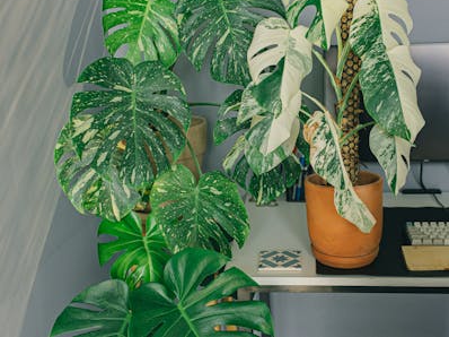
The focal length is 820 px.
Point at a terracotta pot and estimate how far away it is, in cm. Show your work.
Position in the image: (340, 230)
Endpoints: (332, 187), (346, 268)
Size in pixels = √((346 - 332)² + (268 - 187)²) = 82 px
True size ≈ 18.3 cm
Depth = focal length × true size / size in pixels = 820 × 18.3 / 82 = 183.0 cm
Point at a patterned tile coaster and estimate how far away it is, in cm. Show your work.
Position in the image: (279, 260)
Endpoints: (258, 260), (300, 259)
Size in pixels = √((300 - 258)² + (260 - 259)²) = 42 px
True size ≈ 9.5 cm
Depth = focal length × true size / size in pixels = 820 × 9.5 / 42 = 185.5 cm
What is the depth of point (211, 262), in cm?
171.1
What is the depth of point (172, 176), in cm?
188.3
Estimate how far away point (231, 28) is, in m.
1.98
